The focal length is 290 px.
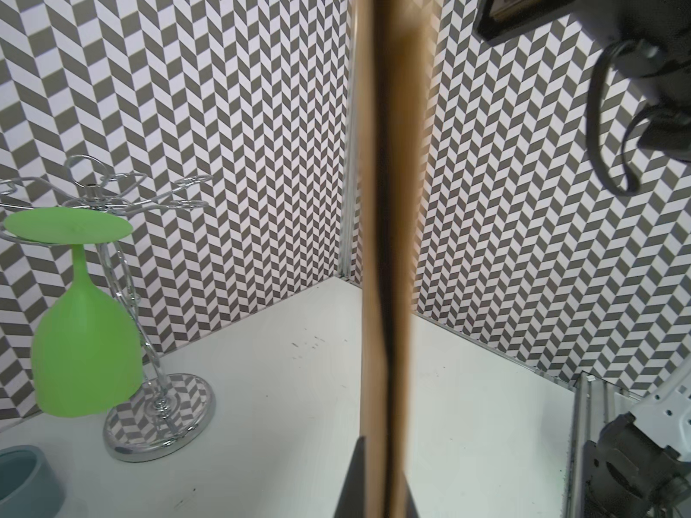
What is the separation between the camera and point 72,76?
0.426 metres

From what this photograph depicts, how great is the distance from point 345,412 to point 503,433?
0.275 metres

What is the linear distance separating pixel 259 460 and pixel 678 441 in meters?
0.510

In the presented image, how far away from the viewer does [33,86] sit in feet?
1.330

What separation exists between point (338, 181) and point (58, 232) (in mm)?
674

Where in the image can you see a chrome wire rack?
[162, 403]

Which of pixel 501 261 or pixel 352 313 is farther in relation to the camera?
pixel 352 313

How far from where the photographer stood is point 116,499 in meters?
0.364

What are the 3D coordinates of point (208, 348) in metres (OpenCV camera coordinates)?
(-0.284, 0.177, 0.607)

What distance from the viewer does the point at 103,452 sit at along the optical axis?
0.415m

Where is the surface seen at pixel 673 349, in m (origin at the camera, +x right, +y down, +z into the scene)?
(0.619, 0.158, 0.517)

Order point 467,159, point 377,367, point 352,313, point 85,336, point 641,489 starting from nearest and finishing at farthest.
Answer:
1. point 377,367
2. point 85,336
3. point 641,489
4. point 467,159
5. point 352,313

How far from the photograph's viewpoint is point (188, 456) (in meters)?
0.415

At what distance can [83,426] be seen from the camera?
17.55 inches

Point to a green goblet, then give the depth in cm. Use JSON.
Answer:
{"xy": [87, 342], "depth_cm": 28.0}

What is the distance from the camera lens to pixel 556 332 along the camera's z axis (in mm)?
622

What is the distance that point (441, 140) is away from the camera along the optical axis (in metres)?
0.676

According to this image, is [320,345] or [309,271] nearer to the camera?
[320,345]

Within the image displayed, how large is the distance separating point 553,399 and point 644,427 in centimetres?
25.9
